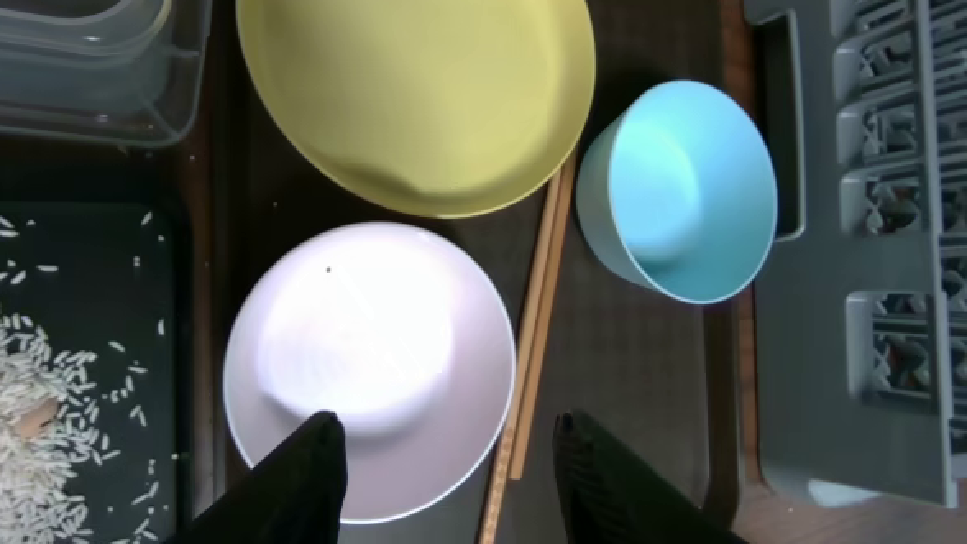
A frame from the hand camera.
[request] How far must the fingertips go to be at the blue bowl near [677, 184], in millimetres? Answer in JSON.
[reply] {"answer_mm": 287}
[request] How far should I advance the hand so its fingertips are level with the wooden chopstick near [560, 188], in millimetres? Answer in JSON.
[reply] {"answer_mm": 215}
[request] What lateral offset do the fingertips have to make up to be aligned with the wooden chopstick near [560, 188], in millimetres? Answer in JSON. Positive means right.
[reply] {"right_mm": 65}
